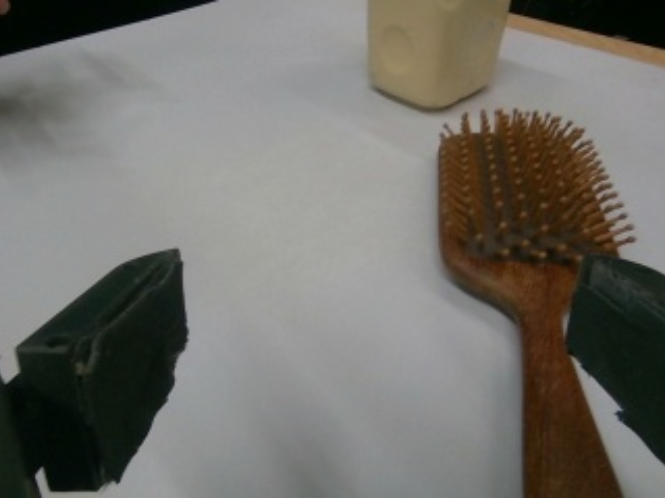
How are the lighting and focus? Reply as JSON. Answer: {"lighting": "dim", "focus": "slightly soft"}
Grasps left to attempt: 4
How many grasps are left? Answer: 4 grasps
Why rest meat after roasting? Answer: To help it keep its juices
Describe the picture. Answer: A robot gripper's dark fingers hover over a white surface where a wooden paddle brush lies near a pale yellow object.
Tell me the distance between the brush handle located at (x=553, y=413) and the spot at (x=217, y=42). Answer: 461 mm
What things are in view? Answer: A brown wooden hairbrush, a cream-coloured object with round dimples, and two dark gripper fingers are in view on and above a white surface.
